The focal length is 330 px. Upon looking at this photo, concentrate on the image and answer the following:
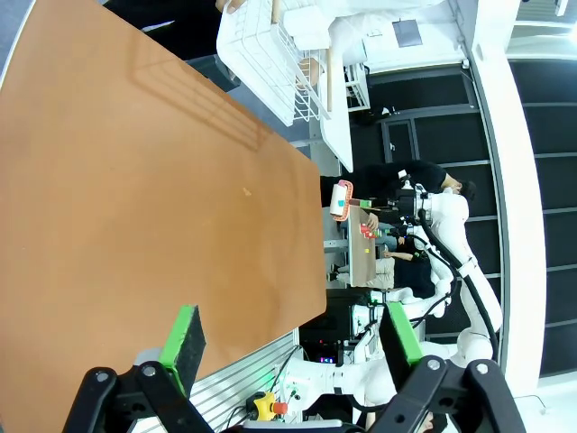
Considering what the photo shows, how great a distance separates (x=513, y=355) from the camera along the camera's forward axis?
102.75 inches

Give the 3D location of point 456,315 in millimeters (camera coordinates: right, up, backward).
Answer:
(1780, -992, -3047)

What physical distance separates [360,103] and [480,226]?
183.3cm

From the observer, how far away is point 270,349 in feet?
3.158

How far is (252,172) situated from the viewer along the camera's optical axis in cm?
80.4

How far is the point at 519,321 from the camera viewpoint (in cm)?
263.8

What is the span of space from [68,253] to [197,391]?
45.4 cm

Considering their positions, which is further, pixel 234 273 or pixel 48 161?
pixel 234 273

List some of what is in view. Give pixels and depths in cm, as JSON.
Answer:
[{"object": "lint roller", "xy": [342, 199], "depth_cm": 107.7}]

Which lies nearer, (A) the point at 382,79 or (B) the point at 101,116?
(B) the point at 101,116

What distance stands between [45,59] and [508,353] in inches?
150.33

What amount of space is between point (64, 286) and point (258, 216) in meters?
0.535

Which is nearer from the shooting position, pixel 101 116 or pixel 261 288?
pixel 101 116

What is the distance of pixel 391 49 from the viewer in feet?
11.445

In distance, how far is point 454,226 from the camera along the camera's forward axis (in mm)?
899

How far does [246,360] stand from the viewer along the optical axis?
82.9 cm

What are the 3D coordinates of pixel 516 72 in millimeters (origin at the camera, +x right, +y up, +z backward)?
(2664, 1738, -2875)

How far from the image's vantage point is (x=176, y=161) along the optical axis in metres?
0.539
